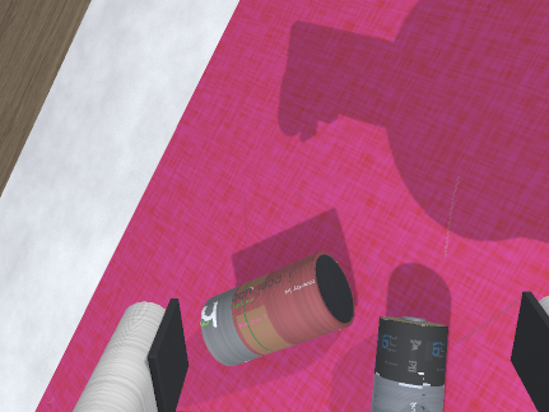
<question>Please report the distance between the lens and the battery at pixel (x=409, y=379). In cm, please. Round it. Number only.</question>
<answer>18</answer>
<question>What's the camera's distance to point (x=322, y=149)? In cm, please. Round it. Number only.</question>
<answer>24</answer>
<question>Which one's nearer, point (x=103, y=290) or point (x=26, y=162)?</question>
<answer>point (x=103, y=290)</answer>
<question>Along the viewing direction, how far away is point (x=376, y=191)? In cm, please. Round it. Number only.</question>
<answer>22</answer>
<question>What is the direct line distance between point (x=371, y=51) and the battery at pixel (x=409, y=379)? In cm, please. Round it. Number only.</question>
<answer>15</answer>
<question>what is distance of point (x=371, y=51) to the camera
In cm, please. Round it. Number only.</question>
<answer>24</answer>
